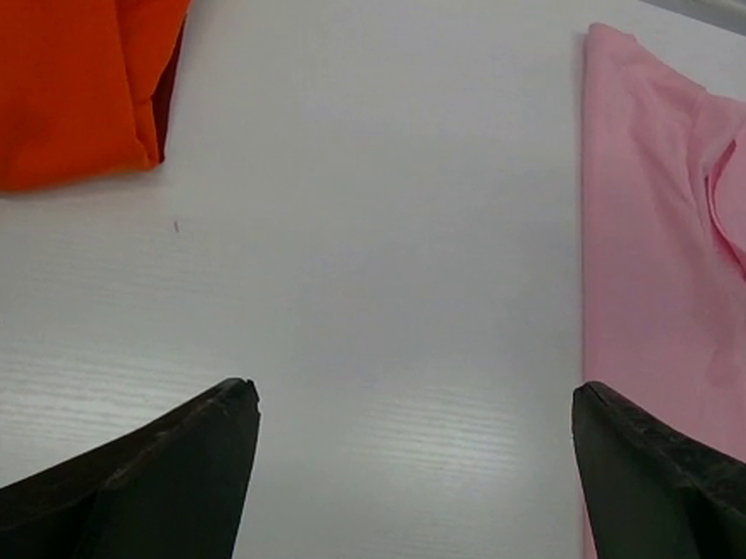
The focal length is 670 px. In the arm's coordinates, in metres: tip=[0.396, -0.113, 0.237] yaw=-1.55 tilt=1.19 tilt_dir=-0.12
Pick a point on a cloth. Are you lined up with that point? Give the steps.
Cloth: pixel (729, 276)
Spot straight below the gripper: (297, 460)
Offset right in the picture ≈ 0.289 m
Offset up in the picture ≈ 0.128 m
Picture right, in the arm's axes = (cos(yaw), sin(yaw)) = (cos(-1.55), sin(-1.55)) = (0.021, -1.000)
Picture up, in the arm's axes = (-sin(yaw), cos(yaw)) = (1.000, 0.021)
Move = offset right * picture right + offset up * picture up = 0.289 * (0.021, -1.000) + 0.128 * (1.000, 0.021) = (0.134, -0.286) m
Target = tip + move = (0.396, -0.113) + (0.134, -0.286) = (0.530, -0.399) m
Length of the move = sqrt(0.134^2 + (-0.286)^2) = 0.316 m
Lined up (within 0.02 m)? 0.316 >= 0.02, so no
